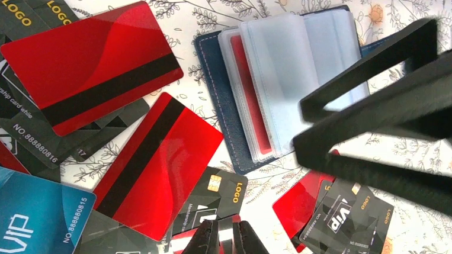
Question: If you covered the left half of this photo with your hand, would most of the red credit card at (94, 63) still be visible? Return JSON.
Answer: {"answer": "no"}

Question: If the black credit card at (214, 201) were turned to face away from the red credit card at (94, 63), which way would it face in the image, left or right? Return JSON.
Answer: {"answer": "right"}

